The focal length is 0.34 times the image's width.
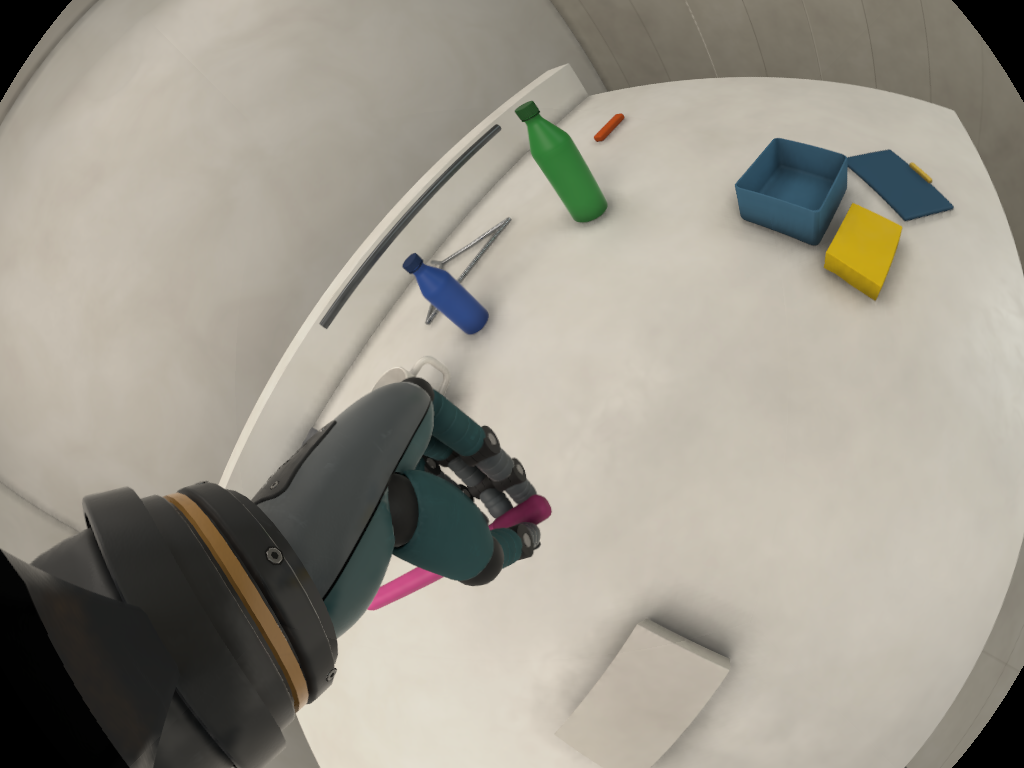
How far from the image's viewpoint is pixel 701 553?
0.800 feet

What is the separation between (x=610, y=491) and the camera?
12.60 inches

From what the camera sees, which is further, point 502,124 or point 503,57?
point 503,57

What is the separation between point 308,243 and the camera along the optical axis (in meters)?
0.955

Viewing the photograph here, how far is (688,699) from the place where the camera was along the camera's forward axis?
160 millimetres

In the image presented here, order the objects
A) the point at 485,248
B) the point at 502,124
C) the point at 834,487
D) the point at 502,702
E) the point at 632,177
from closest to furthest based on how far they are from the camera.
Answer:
the point at 834,487 < the point at 502,702 < the point at 632,177 < the point at 485,248 < the point at 502,124

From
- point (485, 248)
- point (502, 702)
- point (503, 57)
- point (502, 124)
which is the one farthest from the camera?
point (503, 57)

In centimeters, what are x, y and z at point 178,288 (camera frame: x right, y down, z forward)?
(-103.4, -29.6, 71.3)

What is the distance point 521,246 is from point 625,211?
20.1cm

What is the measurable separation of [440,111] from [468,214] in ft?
2.071

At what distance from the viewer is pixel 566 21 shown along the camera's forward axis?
1084 millimetres

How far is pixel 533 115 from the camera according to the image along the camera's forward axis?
0.399 metres

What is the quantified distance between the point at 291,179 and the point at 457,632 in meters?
1.235

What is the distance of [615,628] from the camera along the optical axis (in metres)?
0.250

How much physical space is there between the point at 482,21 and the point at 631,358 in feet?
5.238

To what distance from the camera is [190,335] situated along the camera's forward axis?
0.787m

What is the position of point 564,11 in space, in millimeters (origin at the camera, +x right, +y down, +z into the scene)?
(260, -1847, 1026)

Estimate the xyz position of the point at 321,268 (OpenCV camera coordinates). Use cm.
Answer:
(-63.7, -38.6, 101.6)

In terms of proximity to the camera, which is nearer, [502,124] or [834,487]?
[834,487]

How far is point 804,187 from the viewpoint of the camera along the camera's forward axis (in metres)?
0.318

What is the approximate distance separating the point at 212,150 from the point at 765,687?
153.2 centimetres

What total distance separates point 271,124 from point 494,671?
1.397m

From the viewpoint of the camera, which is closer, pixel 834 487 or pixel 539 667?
pixel 834 487
